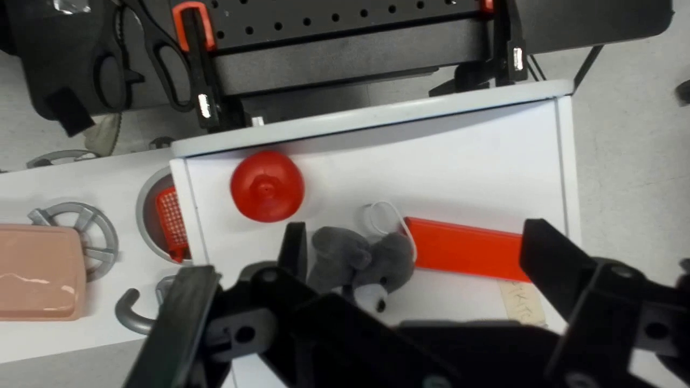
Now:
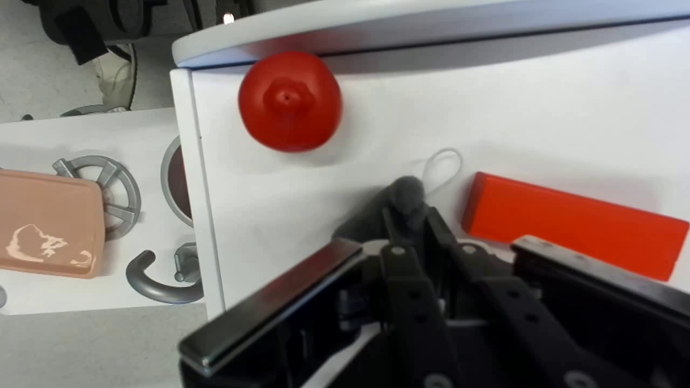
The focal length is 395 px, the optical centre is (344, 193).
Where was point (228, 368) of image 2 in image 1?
on the gripper
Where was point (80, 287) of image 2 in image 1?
[63, 329]
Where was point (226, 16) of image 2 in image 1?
[201, 96]
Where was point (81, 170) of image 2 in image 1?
[56, 217]
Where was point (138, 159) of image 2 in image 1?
[113, 202]
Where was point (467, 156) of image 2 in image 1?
[397, 205]
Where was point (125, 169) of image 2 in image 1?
[100, 213]
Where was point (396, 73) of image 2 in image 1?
[340, 150]
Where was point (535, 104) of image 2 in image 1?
[440, 165]
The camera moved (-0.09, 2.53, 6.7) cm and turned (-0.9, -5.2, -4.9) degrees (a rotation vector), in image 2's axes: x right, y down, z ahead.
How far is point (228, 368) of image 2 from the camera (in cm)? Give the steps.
Match in image 1: it moves with the camera, so can't triangulate
Depth by eye ~ 8.1 cm
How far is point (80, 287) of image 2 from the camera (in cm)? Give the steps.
Match in image 1: (63, 329)
Lens distortion: small
Corrected for the turn = (63, 329) rotated by (0.9, 5.2, 4.9) degrees = (106, 293)
Disparity in x = 106 - 80 = 26 px
Pixels from centre = 106 - 344 = -238 px
Depth = (focal length * move right - pixels from centre * move ahead) / disparity = (395 * (-0.09) - (-238) * 6.7) / 26 = (-35.55 - (-1594.6)) / 26 = 1559.05 / 26 = 60.0 cm
